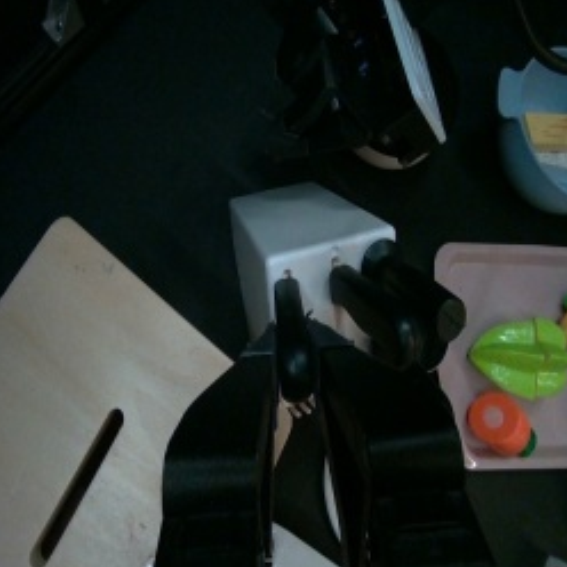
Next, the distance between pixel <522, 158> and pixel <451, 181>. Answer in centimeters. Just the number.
5.7
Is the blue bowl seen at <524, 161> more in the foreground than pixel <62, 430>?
no
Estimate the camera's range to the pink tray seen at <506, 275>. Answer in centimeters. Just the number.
32.2
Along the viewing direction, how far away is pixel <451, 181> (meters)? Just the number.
0.335
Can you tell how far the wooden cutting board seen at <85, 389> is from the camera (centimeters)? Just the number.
16.2
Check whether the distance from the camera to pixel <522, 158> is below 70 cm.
yes
